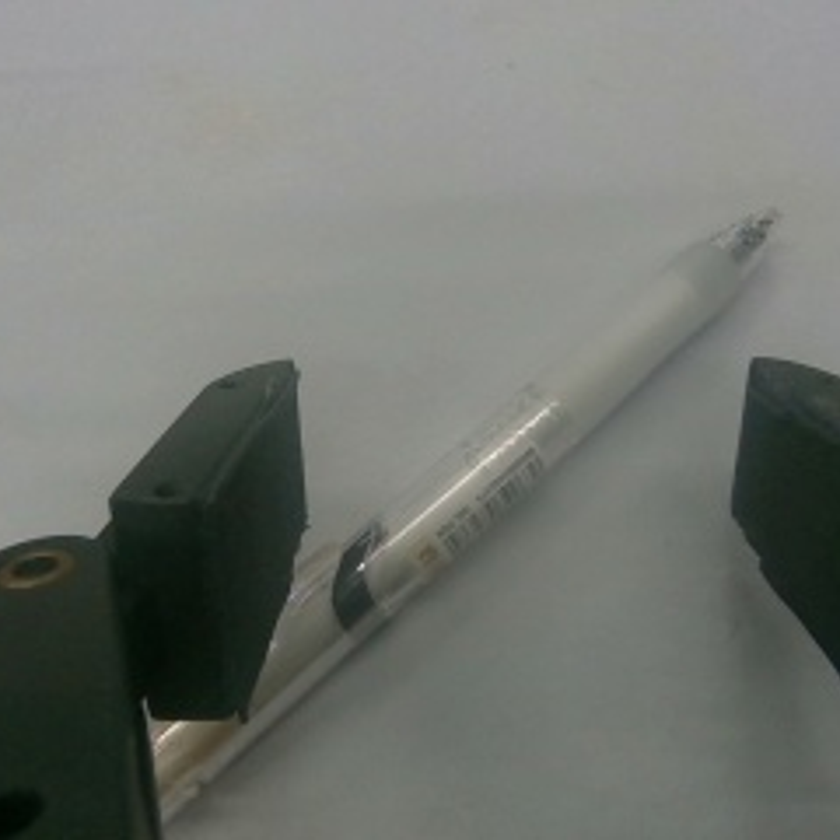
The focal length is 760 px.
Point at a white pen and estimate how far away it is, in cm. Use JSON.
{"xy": [358, 582], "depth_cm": 10.3}
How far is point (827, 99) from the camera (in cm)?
15.3
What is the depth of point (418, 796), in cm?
9.9
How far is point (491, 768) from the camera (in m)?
0.100
